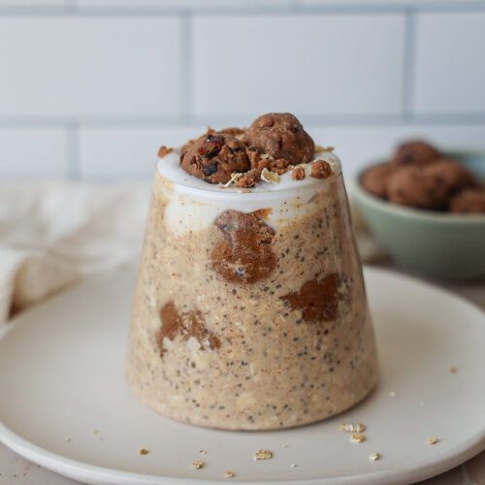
range to the cookie dough ball near column 214, row 157 (millimetres): 483
range to point column 255, row 143 (millimetres): 494
range to point column 27, row 209 (millimetres): 721
range to point column 461, row 403 (millimetres): 509
range to point column 228, row 400 (millimetres): 491
point column 228, row 400 → the cookie dough ball near column 214, row 157 length (millimetres): 86
